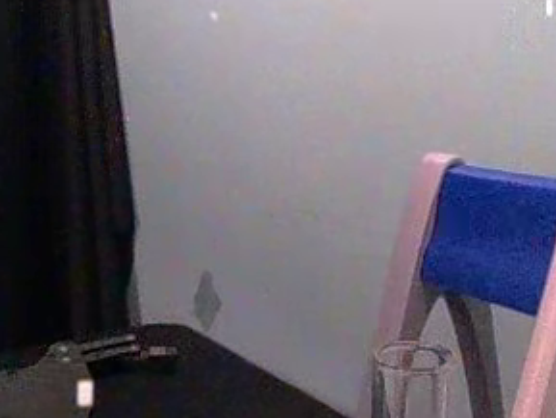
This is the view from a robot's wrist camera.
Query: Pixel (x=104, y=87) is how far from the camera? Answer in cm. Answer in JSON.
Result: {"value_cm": 105.7}
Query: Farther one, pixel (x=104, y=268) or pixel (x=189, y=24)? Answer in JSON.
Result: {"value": "pixel (x=104, y=268)"}
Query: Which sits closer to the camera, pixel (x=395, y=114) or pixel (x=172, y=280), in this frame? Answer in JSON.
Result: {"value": "pixel (x=395, y=114)"}
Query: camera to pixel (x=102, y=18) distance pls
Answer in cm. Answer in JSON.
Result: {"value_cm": 105.2}
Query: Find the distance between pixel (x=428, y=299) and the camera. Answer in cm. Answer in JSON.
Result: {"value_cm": 43.2}
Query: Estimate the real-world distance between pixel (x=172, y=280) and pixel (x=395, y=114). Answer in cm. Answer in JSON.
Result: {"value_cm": 48.6}
